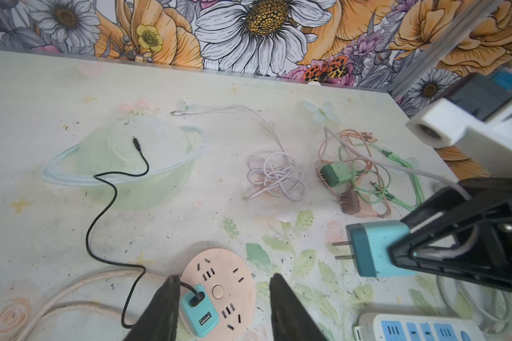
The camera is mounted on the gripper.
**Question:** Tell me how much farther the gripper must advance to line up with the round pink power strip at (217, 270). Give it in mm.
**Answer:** 122 mm

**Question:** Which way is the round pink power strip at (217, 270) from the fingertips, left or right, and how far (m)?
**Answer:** left 0.012 m

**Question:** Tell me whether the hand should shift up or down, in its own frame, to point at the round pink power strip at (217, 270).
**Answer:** down

